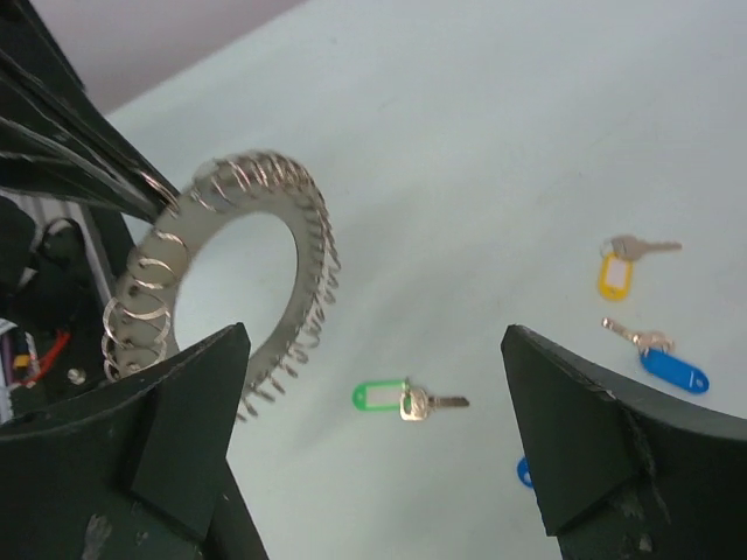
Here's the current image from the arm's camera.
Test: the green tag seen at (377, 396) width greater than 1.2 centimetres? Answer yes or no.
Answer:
yes
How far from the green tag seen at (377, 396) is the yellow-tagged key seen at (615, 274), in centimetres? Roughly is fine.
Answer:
22 centimetres
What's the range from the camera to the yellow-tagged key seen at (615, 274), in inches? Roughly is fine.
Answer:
15 inches
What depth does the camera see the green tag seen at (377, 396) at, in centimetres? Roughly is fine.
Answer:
37 centimetres
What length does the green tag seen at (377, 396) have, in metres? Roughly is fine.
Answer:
0.04 metres
